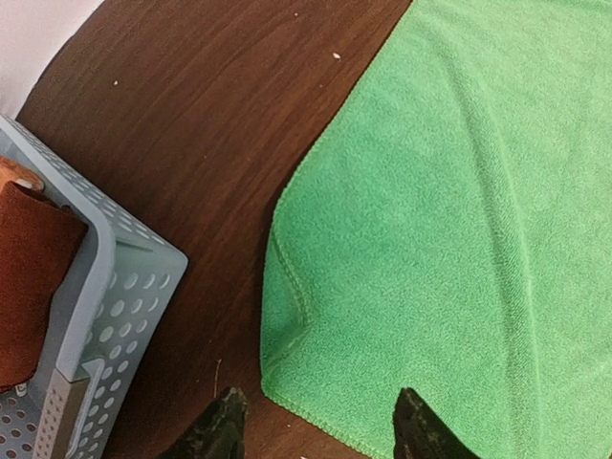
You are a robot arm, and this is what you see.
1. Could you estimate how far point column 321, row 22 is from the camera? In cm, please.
The camera is 19.5 centimetres from point column 321, row 22.
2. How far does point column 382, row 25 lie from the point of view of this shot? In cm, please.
Its depth is about 19.0 centimetres.
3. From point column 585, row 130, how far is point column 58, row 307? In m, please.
Estimated: 0.405 metres.
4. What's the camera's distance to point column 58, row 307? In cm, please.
18.4 centimetres.
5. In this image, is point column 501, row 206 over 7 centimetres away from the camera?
Yes
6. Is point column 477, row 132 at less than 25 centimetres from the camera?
Yes
